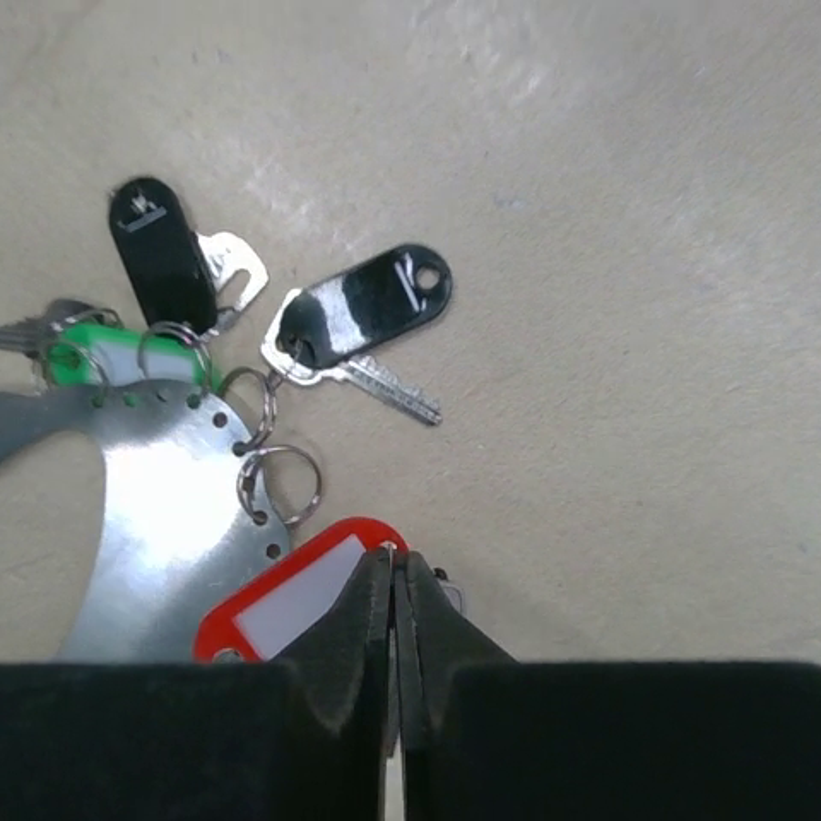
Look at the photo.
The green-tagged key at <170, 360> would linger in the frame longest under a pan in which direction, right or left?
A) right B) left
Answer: B
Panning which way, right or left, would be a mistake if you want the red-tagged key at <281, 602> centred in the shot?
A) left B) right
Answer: B
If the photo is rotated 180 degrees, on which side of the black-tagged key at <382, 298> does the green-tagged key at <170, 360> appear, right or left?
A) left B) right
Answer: B
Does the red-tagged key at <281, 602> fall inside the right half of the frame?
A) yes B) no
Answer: B
